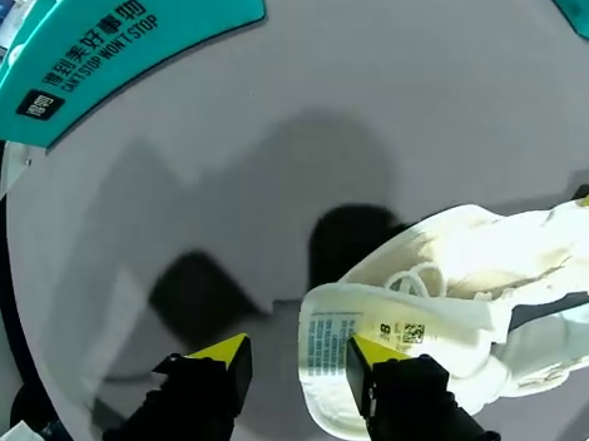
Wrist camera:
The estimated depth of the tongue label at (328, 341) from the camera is 11.3 cm.
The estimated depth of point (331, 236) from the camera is 17.7 cm.
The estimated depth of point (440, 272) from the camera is 14.1 cm.
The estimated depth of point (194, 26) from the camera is 18.0 cm.
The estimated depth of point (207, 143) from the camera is 19.7 cm.
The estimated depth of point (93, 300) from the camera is 22.7 cm.
